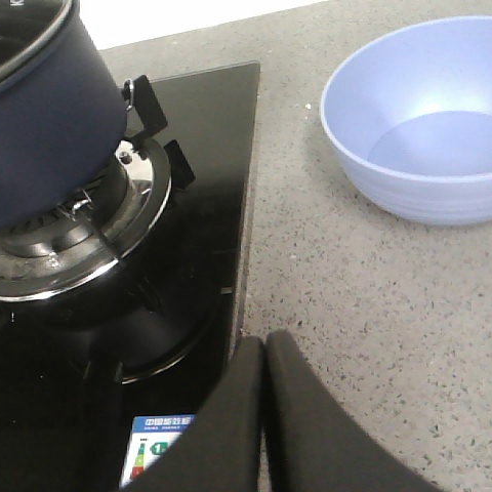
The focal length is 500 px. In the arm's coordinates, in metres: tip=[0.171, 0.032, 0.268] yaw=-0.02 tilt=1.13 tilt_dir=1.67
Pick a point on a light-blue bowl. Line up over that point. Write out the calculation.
Light-blue bowl: at (455, 117)
Spot straight below the gripper: below the image
Offset right in the image ≈ 0.109 m
Offset up in the image ≈ 0.242 m
Image right, in the arm's axes = (cos(yaw), sin(yaw)) = (cos(-0.02), sin(-0.02)) = (1.000, -0.020)
Image up, in the arm's axes = (-sin(yaw), cos(yaw)) = (0.020, 1.000)
Move = offset right · image right + offset up · image up = 0.109 · (1.000, -0.020) + 0.242 · (0.020, 1.000) = (0.114, 0.240) m
Target = tip + move = (0.171, 0.032) + (0.114, 0.240) = (0.285, 0.272) m
Distance to move = √(0.114² + 0.240²) = 0.266 m
Lined up before moving (within 0.02 m)? 0.266 ≥ 0.02, so no
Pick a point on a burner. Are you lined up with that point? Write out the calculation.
Burner: at (66, 246)
Spot straight below the gripper: below the image
Offset right in the image ≈ -0.178 m
Offset up in the image ≈ 0.187 m
Image right, in the arm's axes = (cos(yaw), sin(yaw)) = (cos(-0.02), sin(-0.02)) = (1.000, -0.020)
Image up, in the arm's axes = (-sin(yaw), cos(yaw)) = (0.020, 1.000)
Move = offset right · image right + offset up · image up = -0.178 · (1.000, -0.020) + 0.187 · (0.020, 1.000) = (-0.174, 0.191) m
Target = tip + move = (0.171, 0.032) + (-0.174, 0.191) = (-0.003, 0.223) m
Distance to move = √((-0.174)² + 0.191²) = 0.258 m
Lined up (within 0.02 m)? 0.258 ≥ 0.02, so no
